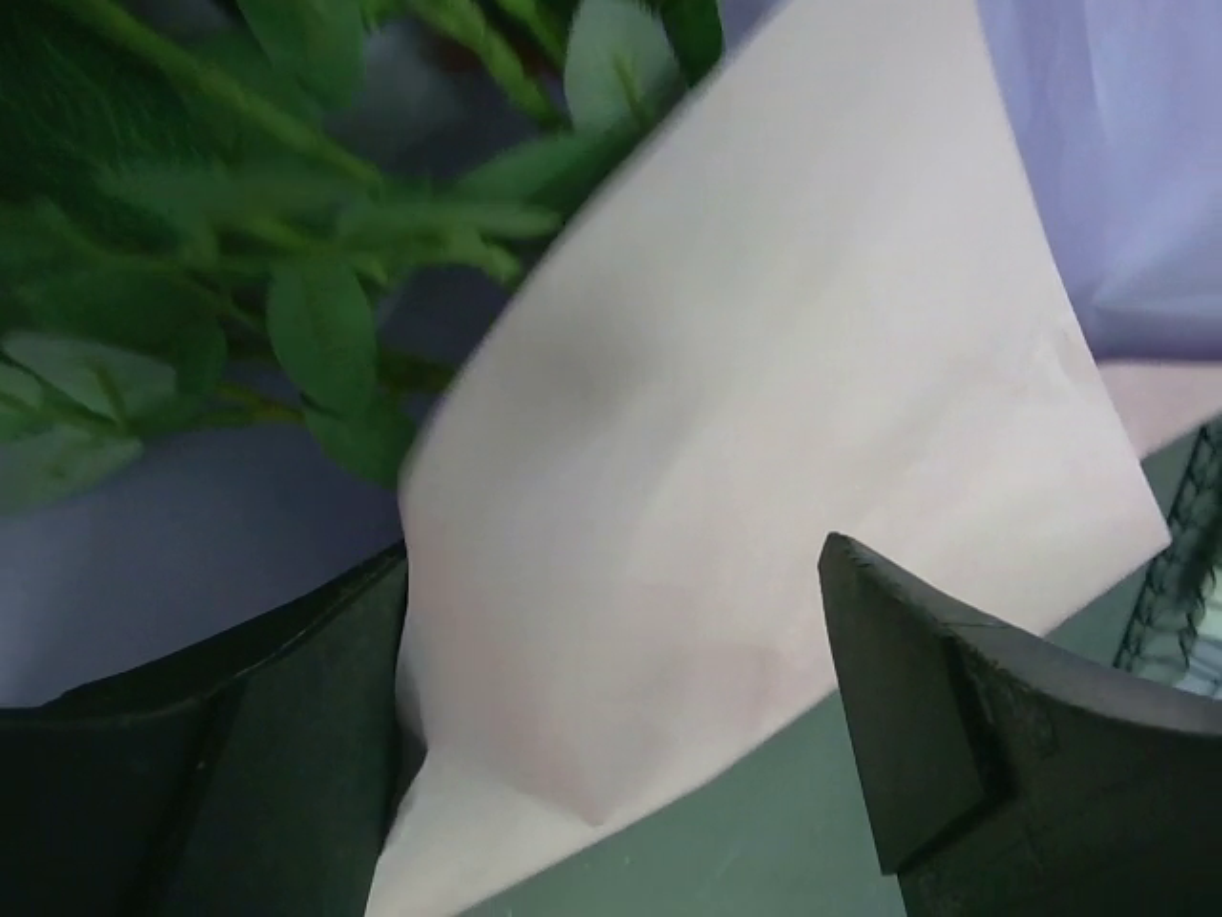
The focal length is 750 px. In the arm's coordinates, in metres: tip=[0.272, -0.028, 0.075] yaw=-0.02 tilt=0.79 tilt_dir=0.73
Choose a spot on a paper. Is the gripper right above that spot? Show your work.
Paper: at (804, 333)
Going straight down, the gripper lands at: (588, 532)
Offset right in the image ≈ 0.063 m
Offset up in the image ≈ 0.035 m
Image right, in the arm's axes = (cos(yaw), sin(yaw)) = (cos(-0.02), sin(-0.02)) = (1.000, -0.020)
Image up, in the arm's axes = (-sin(yaw), cos(yaw)) = (0.020, 1.000)
Move = offset right × image right + offset up × image up = 0.063 × (1.000, -0.020) + 0.035 × (0.020, 1.000) = (0.064, 0.034) m
New position = tip + move = (0.272, -0.028) + (0.064, 0.034) = (0.336, 0.006) m
Length of the move = √(0.064² + 0.034²) = 0.072 m
Lined up (within 0.02 m)? 0.072 ≥ 0.02, so no
